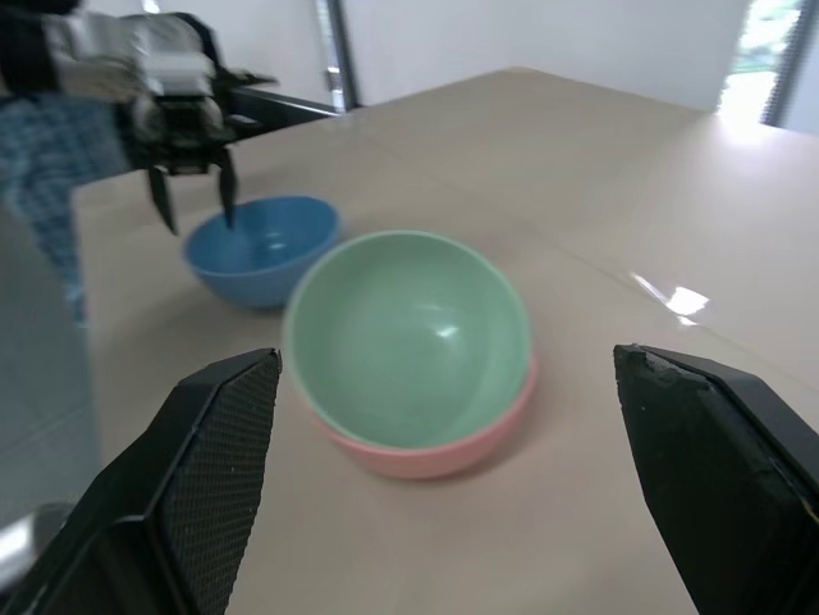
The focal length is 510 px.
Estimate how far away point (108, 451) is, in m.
0.329
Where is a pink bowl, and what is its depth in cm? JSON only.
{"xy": [444, 460], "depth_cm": 23.5}
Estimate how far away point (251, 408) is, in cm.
8.4
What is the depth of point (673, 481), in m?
0.078
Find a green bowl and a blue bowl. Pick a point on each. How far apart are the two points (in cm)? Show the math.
Green bowl: at (407, 340), depth ≈ 32.1 cm
Blue bowl: at (265, 240), depth ≈ 46.3 cm
Difference in the image plane ≈ 15.4 cm
Depth difference = 46.3 - 32.1 = 14.2 cm
Distance = √(difference in the image plane² + depth difference²) = √(15.4² + 14.2²) = 20.9 cm
